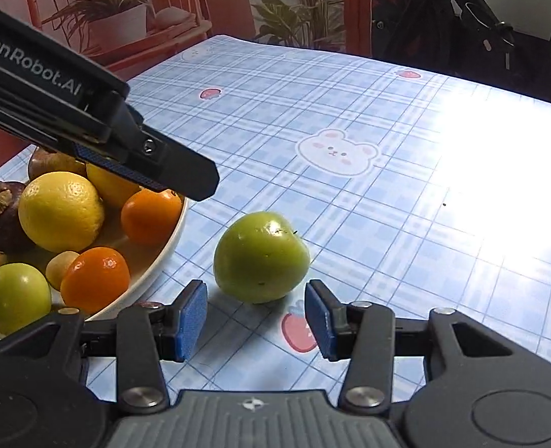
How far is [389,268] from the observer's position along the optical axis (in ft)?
0.673

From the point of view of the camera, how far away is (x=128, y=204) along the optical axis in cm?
22.4

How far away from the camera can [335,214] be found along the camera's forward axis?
0.793 feet

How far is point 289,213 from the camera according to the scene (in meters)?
0.248

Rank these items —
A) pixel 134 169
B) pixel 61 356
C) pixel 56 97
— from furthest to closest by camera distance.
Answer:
pixel 134 169 → pixel 56 97 → pixel 61 356

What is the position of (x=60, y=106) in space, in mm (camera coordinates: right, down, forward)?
(-58, -31, 86)

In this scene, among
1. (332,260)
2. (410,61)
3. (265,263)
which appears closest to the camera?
(265,263)

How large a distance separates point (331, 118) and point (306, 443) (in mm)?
307

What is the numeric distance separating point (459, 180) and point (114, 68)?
81.5 cm

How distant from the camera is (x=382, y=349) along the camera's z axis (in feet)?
0.250

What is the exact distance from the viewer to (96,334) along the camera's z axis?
0.276 feet

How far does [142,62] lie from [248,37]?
28.2 cm

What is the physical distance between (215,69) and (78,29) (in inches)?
19.35

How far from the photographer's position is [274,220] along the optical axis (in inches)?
7.34

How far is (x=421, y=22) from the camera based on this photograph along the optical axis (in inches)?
36.96

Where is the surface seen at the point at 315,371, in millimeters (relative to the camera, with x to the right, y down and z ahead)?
(20, 70, 170)

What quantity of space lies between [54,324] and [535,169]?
0.303 meters

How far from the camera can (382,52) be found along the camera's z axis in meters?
1.115

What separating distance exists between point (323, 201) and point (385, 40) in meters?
1.055

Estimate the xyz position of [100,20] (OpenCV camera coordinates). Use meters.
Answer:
(-0.391, -0.455, 0.699)

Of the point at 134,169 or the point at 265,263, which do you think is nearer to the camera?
the point at 134,169

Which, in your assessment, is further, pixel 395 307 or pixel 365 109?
pixel 365 109

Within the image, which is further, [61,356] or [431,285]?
[431,285]
